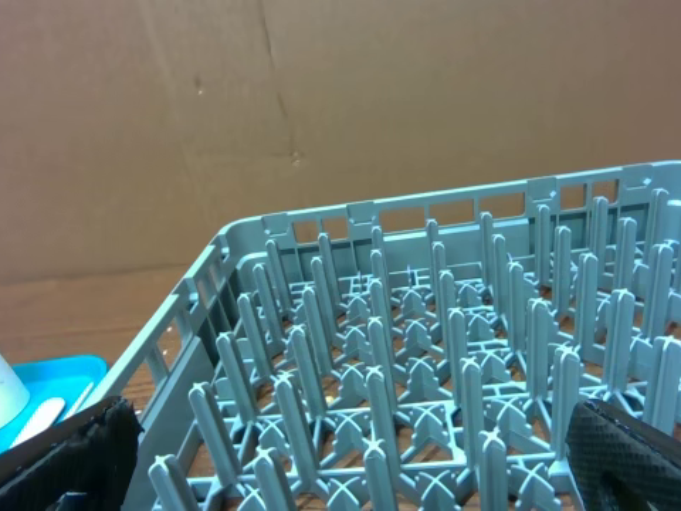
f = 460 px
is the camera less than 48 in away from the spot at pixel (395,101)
Yes.
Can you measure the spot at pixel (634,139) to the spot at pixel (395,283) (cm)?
33.9 cm.
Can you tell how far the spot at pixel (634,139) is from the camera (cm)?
53.7 cm.
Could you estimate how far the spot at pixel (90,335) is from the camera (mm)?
545 mm.
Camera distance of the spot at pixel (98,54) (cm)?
57.4 cm.
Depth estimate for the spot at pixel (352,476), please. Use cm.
27.9 cm.
